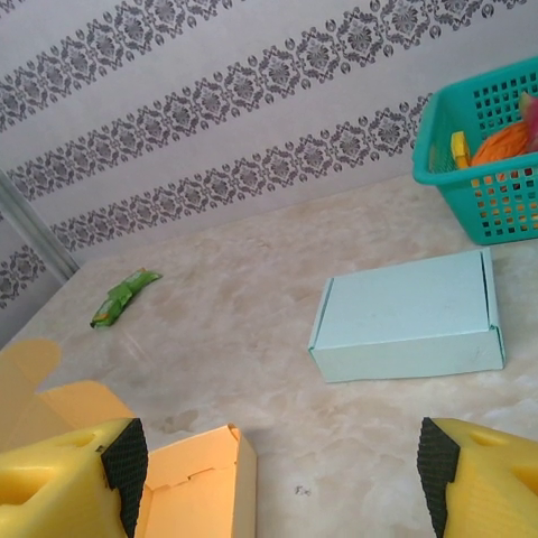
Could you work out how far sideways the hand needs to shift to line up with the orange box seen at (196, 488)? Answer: left 6.9 cm
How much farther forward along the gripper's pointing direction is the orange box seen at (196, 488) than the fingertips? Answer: about 18.2 cm
